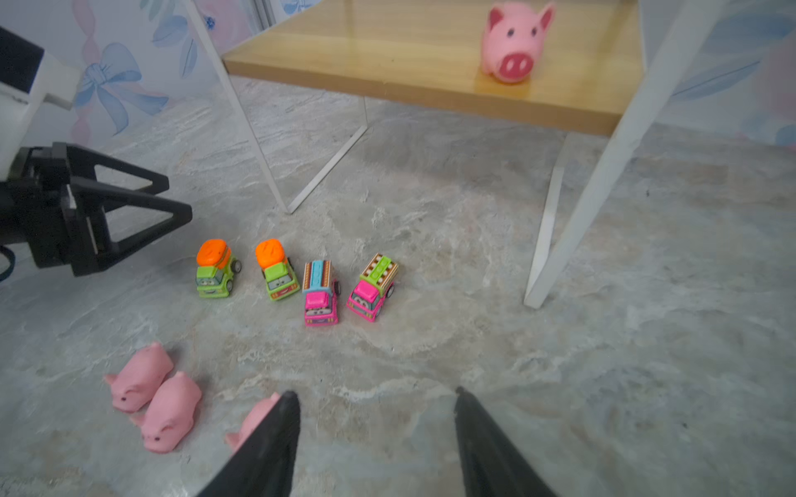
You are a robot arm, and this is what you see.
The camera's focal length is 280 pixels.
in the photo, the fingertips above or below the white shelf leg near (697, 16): below
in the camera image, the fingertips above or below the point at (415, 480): above
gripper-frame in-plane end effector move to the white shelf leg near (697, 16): 11 cm right / 11 cm up
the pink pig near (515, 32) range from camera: 14 cm
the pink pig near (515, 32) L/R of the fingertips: right
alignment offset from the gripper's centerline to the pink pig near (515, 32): 7 cm right / 11 cm up
